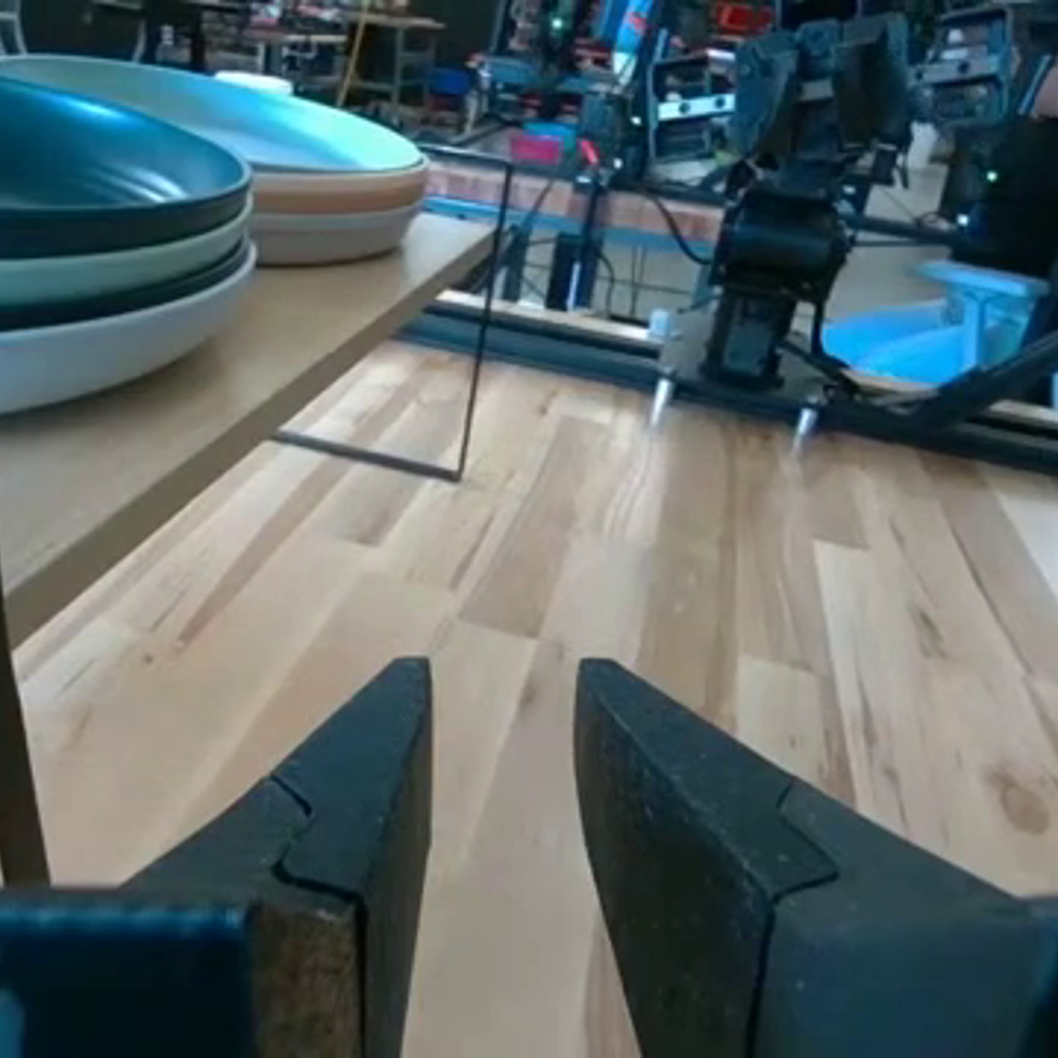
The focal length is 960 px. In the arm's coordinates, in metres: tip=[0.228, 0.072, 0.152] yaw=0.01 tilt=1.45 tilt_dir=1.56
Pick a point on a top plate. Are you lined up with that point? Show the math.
Top plate: pixel (289, 133)
Spot straight below the gripper: below the image
Gap right in the image ~ -0.082 m
Gap up in the image ~ 0.419 m
Image right, in the arm's axes = (cos(yaw), sin(yaw)) = (cos(0.01), sin(0.01)) = (1.000, 0.010)
Image up, in the arm's axes = (-sin(yaw), cos(yaw)) = (-0.010, 1.000)
Move = gap right * image right + gap up * image up = -0.082 * (1.000, 0.010) + 0.419 * (-0.010, 1.000) = (-0.086, 0.418) m
Target = tip + move = (0.228, 0.072) + (-0.086, 0.418) = (0.142, 0.490) m
Length of the move = sqrt((-0.086)**2 + 0.418**2) = 0.427 m
Lined up (within 0.02 m)? 0.427 >= 0.02, so no
